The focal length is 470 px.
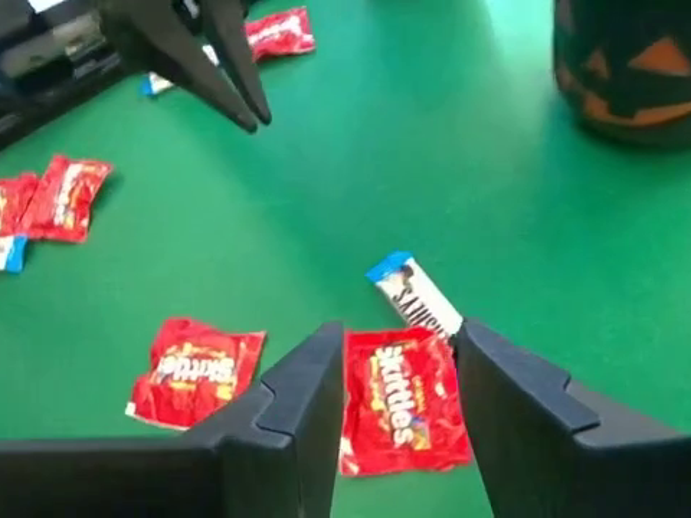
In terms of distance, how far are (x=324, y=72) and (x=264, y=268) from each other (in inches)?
8.25

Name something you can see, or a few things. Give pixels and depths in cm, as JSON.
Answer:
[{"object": "red packet", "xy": [395, 403], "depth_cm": 26.0}, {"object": "white-and-blue bar", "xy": [413, 300], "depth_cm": 29.5}]

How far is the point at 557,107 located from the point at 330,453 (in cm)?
35.2

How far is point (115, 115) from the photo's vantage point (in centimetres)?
48.5

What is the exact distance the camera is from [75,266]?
15.41 inches

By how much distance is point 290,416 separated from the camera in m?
0.063

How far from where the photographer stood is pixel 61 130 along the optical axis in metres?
0.495

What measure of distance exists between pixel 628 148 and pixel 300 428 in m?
0.346

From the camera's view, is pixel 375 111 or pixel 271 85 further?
pixel 271 85

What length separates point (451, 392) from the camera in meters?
0.258

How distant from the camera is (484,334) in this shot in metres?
0.094

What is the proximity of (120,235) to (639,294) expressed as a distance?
38.8 cm

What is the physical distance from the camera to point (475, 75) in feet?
1.287

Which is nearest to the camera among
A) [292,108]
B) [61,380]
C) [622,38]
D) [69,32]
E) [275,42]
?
[69,32]

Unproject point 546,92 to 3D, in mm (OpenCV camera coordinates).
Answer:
(159, -132, 364)

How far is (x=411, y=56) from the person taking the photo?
0.423 metres

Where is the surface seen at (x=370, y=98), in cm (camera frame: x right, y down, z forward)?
(2.2, -14.0, 40.7)

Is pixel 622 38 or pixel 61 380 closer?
pixel 622 38
